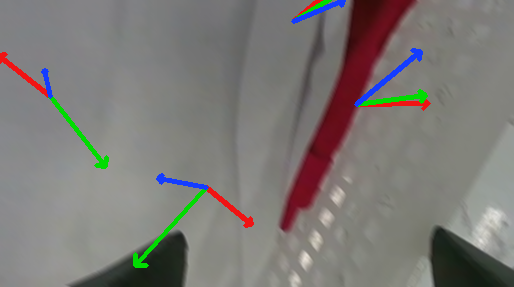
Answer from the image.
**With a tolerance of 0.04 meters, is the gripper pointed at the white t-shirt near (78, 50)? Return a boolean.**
false

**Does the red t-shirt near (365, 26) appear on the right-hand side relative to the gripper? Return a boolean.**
true

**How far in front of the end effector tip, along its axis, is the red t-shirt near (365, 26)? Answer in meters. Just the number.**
0.078

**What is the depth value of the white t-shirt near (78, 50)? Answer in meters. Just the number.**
0.167

